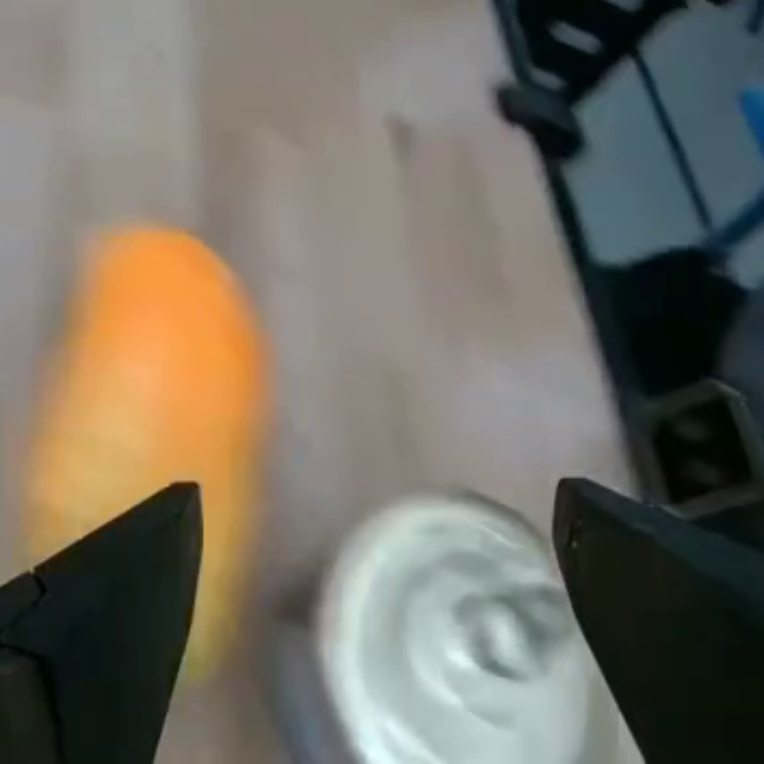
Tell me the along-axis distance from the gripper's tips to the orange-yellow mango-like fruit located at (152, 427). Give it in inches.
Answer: ~1.9 in
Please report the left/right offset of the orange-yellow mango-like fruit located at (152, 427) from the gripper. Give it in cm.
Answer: left: 4.6 cm
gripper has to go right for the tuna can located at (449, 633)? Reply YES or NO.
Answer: YES
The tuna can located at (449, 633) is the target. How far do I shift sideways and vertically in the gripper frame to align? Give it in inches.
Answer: right: 0.9 in / down: 2.4 in
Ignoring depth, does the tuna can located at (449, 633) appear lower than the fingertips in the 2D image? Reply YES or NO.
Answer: YES
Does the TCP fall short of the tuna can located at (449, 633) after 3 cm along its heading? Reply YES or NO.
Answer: YES
